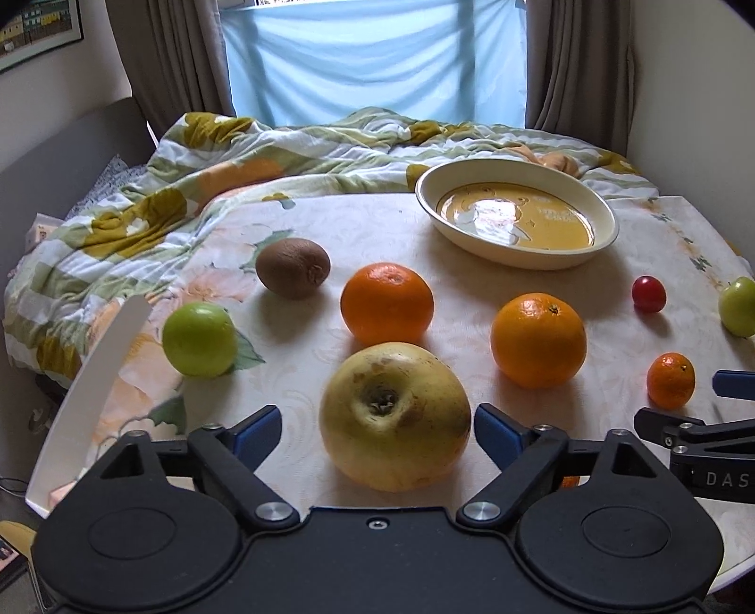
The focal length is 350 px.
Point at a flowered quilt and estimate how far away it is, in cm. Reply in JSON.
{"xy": [132, 243], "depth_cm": 73.0}
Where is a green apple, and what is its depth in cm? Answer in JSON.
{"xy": [200, 331], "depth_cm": 19.8}
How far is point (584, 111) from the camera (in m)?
1.041
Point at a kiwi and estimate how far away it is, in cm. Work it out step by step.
Pixel: (292, 267)
Endpoints: (271, 291), (313, 241)
Size in pixels = sqrt((313 - 271)**2 + (291 - 241)**2) = 65 px
Real size ~ 4.8 cm
Distance from the camera = focal length * real size / size in pixels = 350 * 4.8 / 65 = 25.8 cm
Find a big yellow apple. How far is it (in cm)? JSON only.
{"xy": [394, 410], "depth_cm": 13.9}
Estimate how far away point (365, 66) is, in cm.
117.6
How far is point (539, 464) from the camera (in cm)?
7.7
